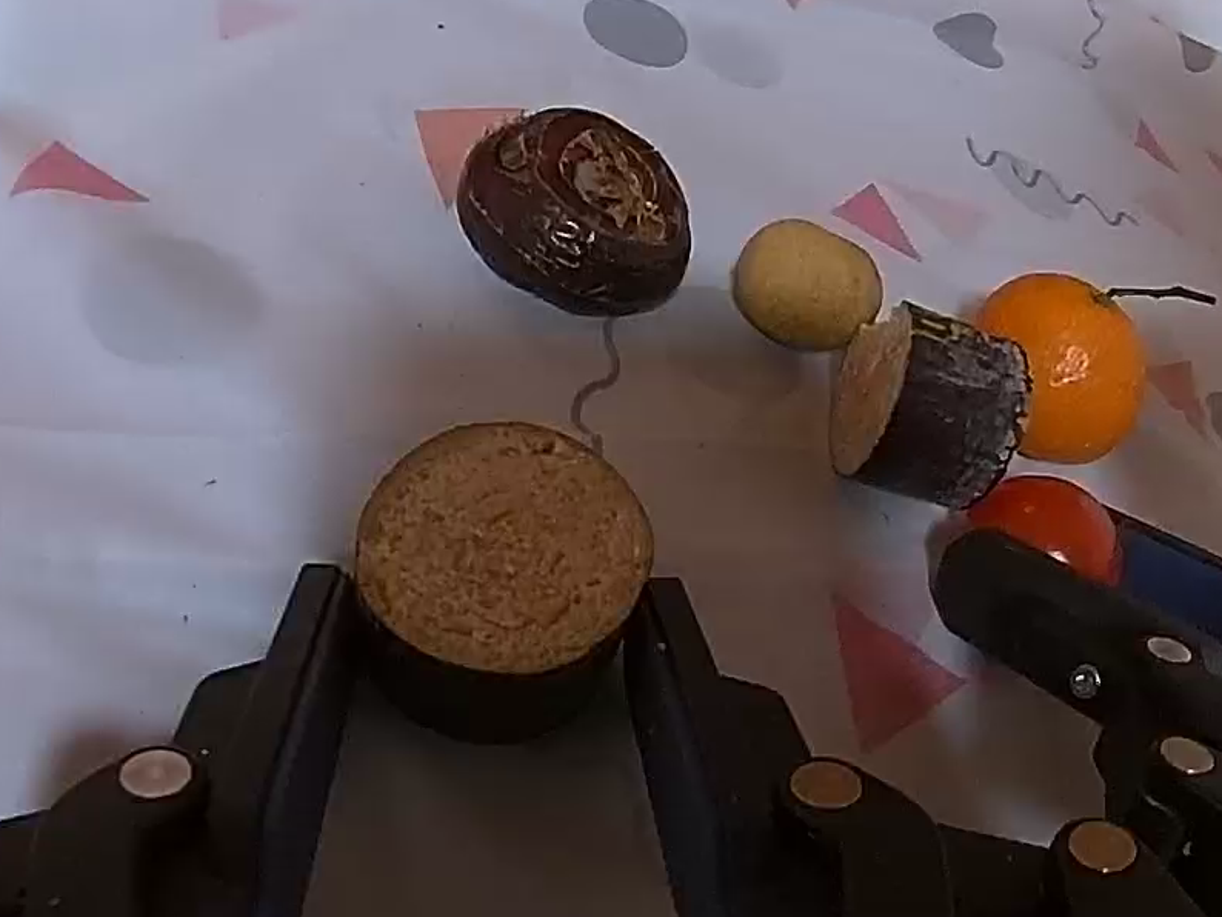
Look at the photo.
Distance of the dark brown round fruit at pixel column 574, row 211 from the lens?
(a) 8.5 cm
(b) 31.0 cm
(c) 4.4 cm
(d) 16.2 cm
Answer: (d) 16.2 cm
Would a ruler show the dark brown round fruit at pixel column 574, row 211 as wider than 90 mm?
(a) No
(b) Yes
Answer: (a) No
